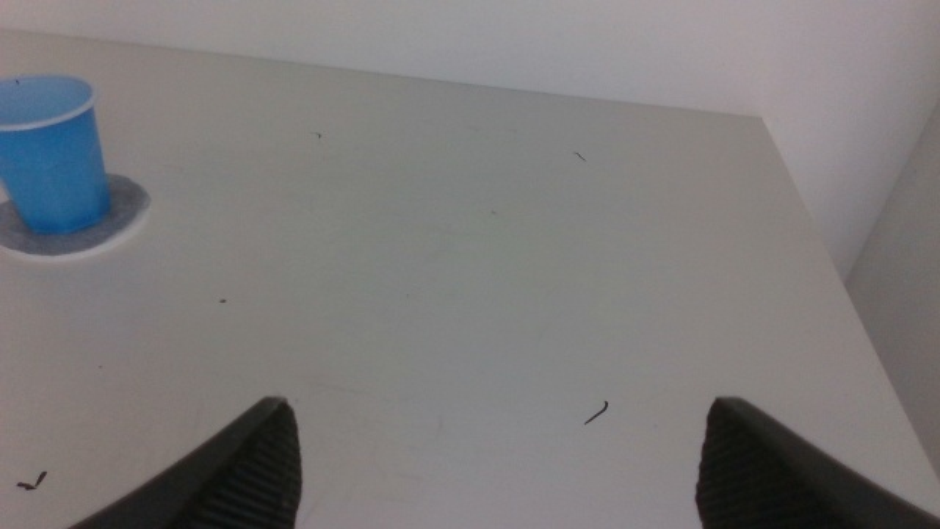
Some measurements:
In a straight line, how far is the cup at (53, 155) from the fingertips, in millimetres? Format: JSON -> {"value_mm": 358}
